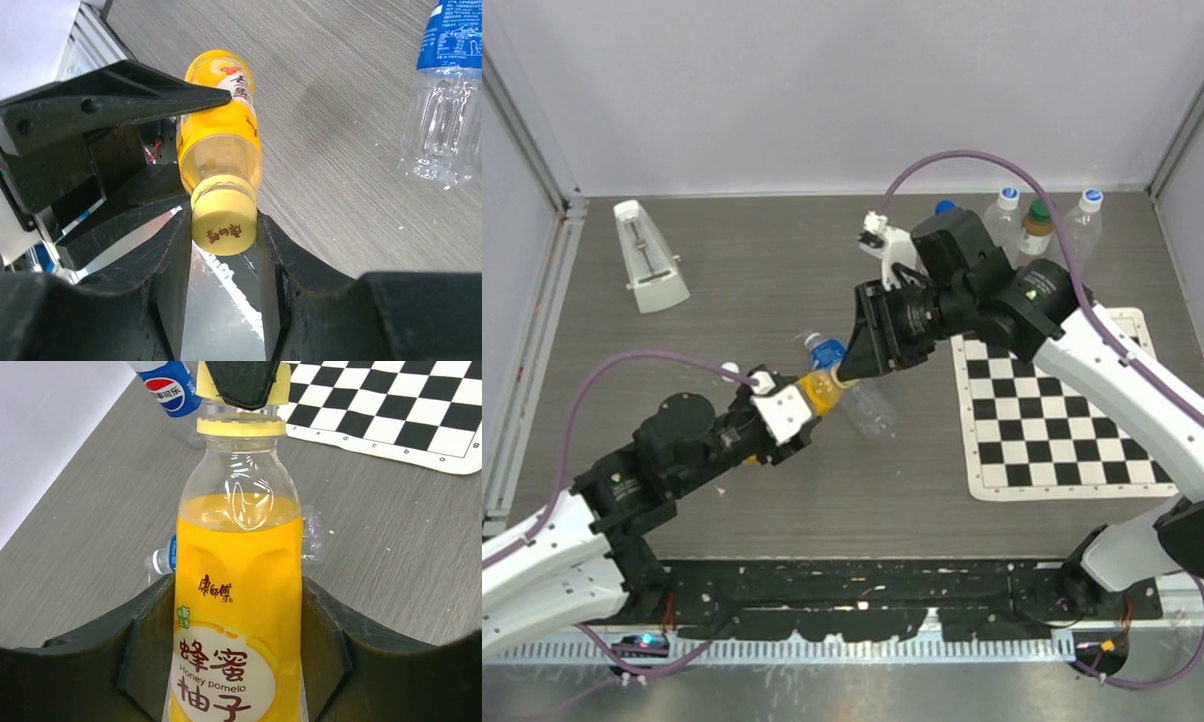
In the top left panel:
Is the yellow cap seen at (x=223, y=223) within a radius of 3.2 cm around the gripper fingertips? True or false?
true
